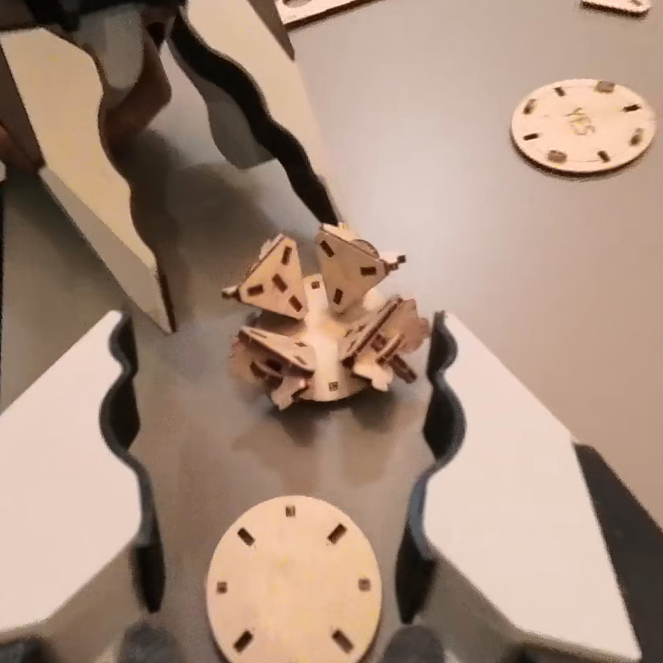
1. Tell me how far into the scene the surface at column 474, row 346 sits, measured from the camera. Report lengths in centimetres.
11.7
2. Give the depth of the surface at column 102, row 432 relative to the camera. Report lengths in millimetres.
85
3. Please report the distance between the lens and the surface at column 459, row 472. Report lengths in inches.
3.3
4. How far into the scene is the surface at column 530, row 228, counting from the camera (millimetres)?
212
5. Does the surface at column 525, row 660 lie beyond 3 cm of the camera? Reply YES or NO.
YES.
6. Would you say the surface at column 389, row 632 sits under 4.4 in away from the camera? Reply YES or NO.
NO.
